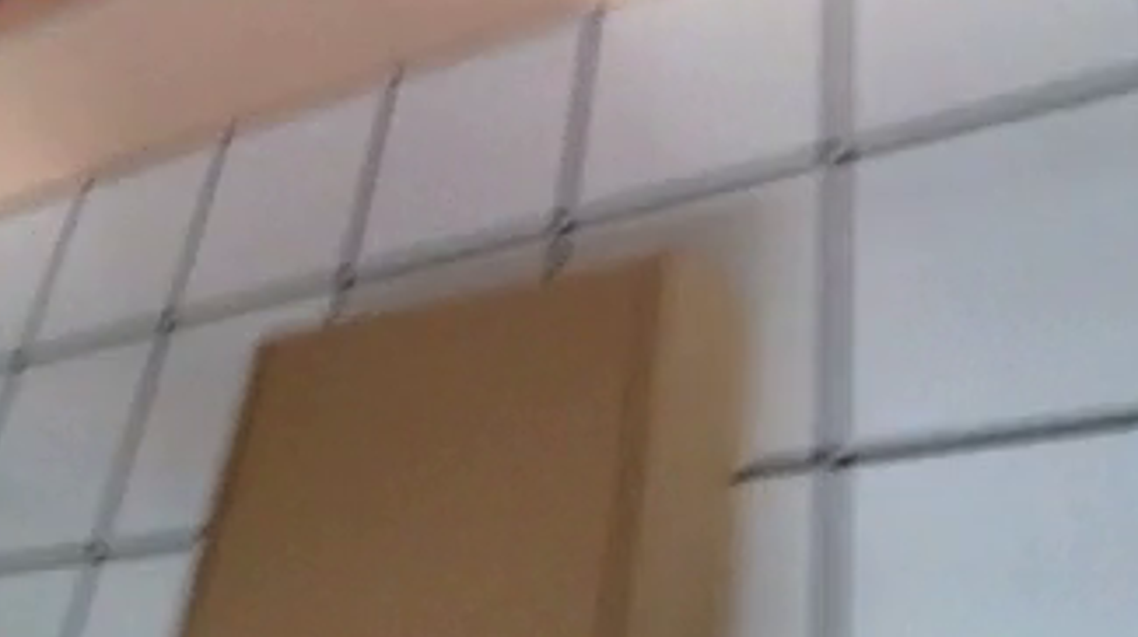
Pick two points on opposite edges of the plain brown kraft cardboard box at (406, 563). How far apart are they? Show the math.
Physical span ≈ 15.6 cm
Endpoints: (202, 552), (734, 583)
Span in the image = sqrt((734 - 202)^2 + (583 - 552)^2) = 533 px
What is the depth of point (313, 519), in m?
0.39
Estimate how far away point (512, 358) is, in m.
0.38
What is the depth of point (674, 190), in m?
0.45
